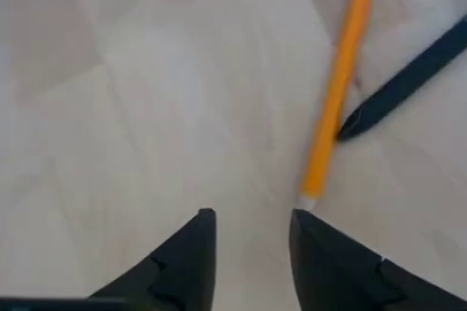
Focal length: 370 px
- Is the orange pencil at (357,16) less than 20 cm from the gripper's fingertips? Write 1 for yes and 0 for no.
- 1
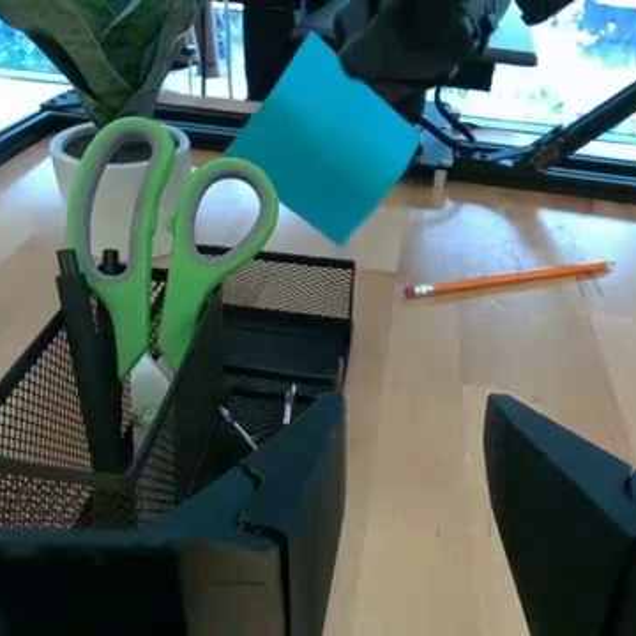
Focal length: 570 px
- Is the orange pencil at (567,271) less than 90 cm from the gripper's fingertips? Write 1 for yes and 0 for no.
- 1
